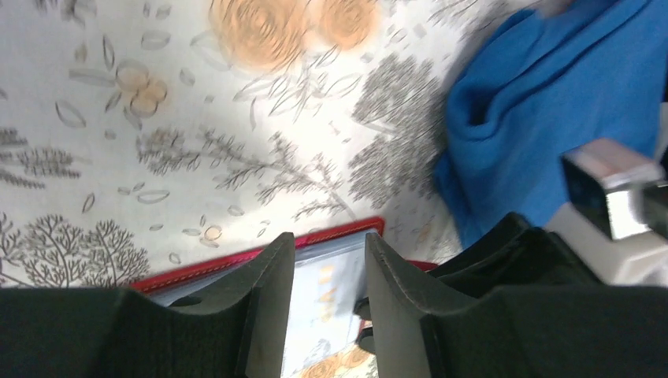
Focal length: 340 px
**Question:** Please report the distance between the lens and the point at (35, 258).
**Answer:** From the lens, the point at (35, 258) is about 11.8 cm away.

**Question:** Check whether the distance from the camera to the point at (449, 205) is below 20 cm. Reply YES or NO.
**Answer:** NO

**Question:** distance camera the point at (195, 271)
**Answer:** The point at (195, 271) appears at a camera distance of 15.7 cm.

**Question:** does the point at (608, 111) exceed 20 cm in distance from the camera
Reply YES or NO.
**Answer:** YES

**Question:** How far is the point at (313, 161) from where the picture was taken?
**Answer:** In this image, the depth of the point at (313, 161) is roughly 17.2 cm.

